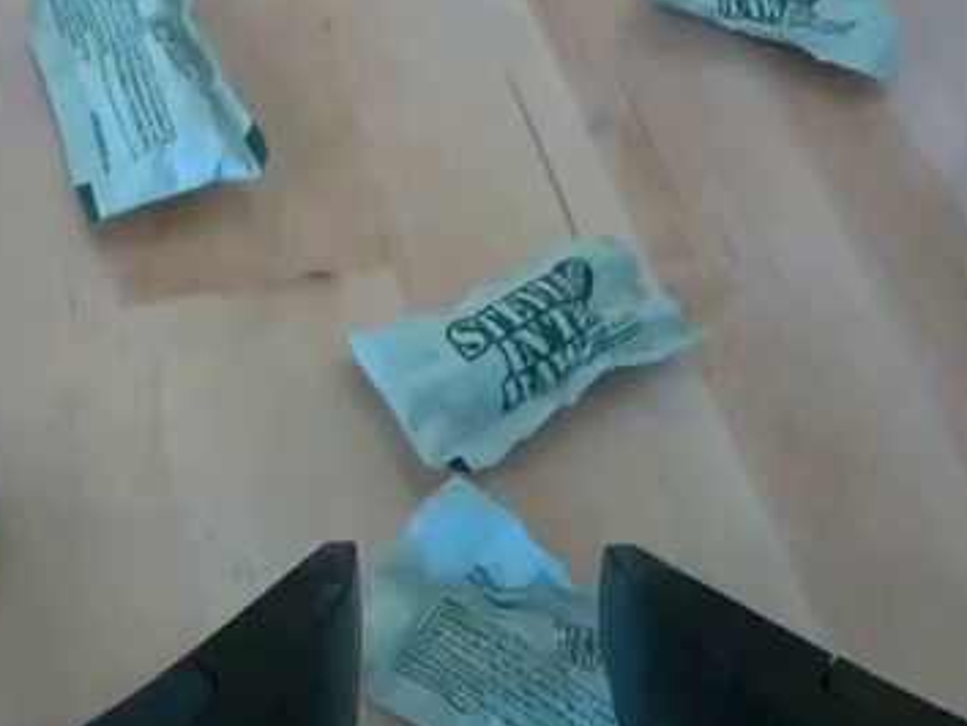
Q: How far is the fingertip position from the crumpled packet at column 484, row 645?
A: 12 mm
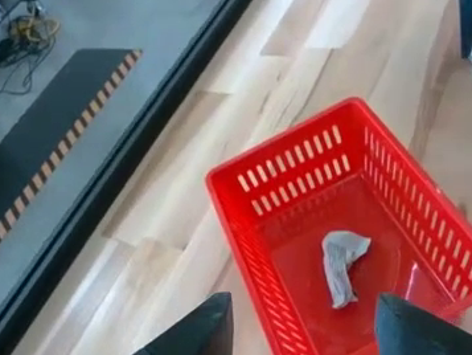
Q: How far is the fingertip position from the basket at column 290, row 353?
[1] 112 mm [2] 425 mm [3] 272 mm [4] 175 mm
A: 1
